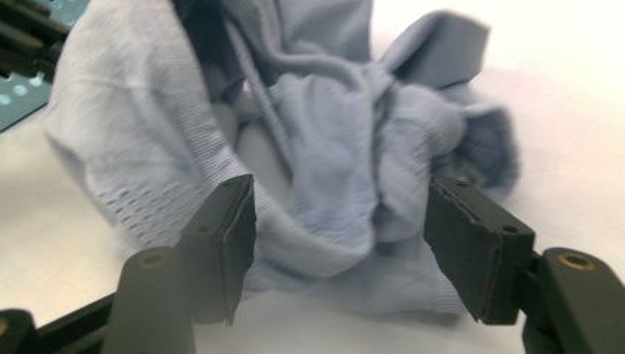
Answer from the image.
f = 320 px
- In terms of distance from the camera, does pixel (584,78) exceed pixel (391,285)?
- Yes.
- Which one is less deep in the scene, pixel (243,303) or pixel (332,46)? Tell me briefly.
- Pixel (243,303) is closer to the camera.
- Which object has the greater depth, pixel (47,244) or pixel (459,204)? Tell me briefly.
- That's pixel (47,244).
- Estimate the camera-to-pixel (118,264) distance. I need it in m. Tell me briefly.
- Estimated at 0.184m.
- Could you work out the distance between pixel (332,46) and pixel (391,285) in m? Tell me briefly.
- They're about 0.148m apart.
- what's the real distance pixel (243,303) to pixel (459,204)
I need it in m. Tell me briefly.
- About 0.117m apart.
